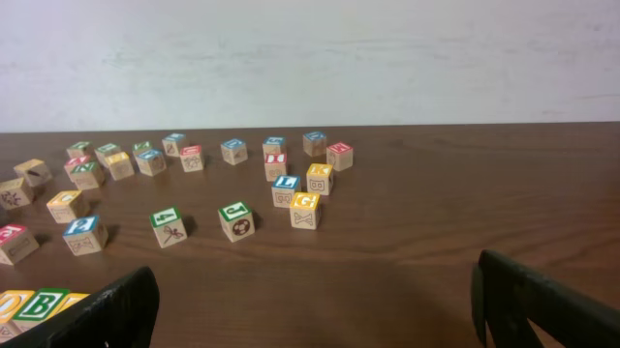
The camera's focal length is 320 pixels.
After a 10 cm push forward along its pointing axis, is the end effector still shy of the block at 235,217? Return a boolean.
true
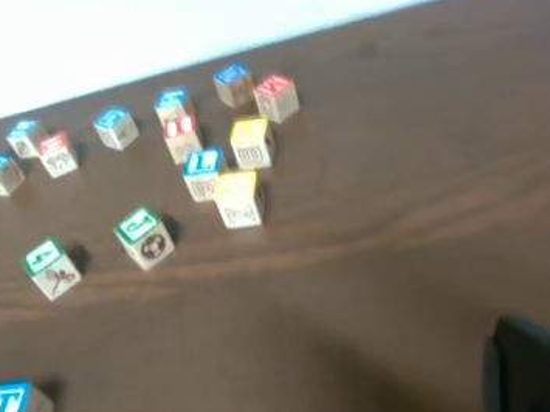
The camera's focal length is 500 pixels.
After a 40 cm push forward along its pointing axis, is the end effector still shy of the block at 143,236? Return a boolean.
false
